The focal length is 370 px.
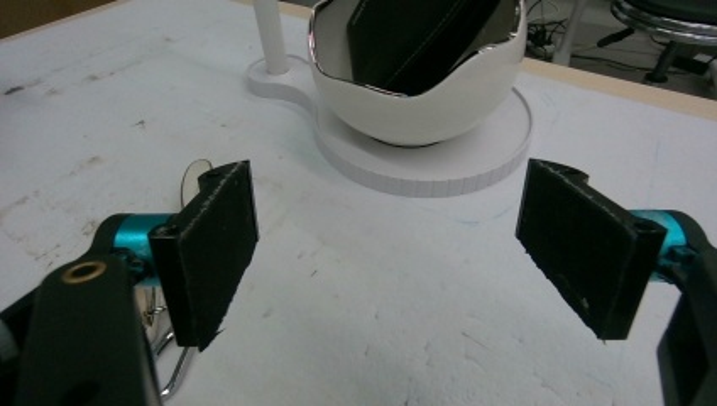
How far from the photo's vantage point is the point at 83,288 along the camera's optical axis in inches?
2.39

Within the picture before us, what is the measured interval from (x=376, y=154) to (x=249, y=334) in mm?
136

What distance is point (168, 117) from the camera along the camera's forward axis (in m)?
0.316

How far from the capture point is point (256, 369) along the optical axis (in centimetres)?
16.7

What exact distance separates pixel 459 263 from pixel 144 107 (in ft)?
0.996

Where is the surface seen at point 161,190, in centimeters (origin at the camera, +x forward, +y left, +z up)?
(25.3, 13.6, 0.8)

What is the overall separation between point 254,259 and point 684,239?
0.186m

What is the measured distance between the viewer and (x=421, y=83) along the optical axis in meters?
0.201

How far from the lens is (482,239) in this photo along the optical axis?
0.214 metres

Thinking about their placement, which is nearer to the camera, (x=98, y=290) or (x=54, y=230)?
(x=98, y=290)

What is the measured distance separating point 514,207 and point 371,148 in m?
0.101

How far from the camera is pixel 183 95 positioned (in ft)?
1.119

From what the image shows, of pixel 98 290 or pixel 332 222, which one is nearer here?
pixel 98 290

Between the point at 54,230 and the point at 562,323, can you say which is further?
the point at 54,230

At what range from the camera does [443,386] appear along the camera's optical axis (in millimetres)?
159

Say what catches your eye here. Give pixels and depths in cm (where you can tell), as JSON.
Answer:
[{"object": "bowl", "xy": [415, 109], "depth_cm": 20.1}, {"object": "key ring", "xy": [169, 373]}]

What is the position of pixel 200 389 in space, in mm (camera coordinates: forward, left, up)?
(162, 70, -83)

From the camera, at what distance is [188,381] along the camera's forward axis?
0.540 ft
